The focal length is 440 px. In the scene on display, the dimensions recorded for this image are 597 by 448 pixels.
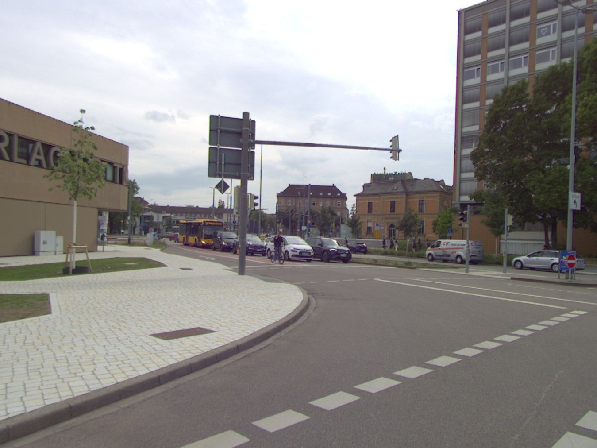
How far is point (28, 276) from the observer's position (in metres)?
14.3

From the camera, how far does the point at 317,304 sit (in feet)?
32.4

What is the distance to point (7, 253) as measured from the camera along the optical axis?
21.1 m

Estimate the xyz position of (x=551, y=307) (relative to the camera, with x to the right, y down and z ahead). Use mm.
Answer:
(5709, 1827, 10328)

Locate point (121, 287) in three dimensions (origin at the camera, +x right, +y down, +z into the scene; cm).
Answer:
(-487, 166, 1172)

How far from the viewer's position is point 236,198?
1733 centimetres

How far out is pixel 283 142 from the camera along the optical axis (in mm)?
18084

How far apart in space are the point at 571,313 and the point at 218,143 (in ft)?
41.2

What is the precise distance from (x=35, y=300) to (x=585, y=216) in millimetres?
40139

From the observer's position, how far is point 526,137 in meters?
40.2

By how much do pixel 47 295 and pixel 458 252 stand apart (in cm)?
3397

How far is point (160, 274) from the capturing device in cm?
1525

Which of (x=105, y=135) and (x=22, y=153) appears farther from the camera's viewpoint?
(x=105, y=135)

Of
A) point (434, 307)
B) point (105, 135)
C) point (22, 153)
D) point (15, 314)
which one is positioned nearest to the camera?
point (15, 314)

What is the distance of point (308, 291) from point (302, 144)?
25.7 feet

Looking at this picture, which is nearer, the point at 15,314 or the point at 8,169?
the point at 15,314

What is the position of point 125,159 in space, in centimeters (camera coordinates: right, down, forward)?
(-1270, -456, 3157)

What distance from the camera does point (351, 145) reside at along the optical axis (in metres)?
19.8

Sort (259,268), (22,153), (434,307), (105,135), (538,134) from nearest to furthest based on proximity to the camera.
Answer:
1. (434,307)
2. (259,268)
3. (22,153)
4. (105,135)
5. (538,134)

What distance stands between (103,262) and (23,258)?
397cm

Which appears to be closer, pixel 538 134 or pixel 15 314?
pixel 15 314

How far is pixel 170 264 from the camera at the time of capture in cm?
1918

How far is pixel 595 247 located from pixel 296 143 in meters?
45.5
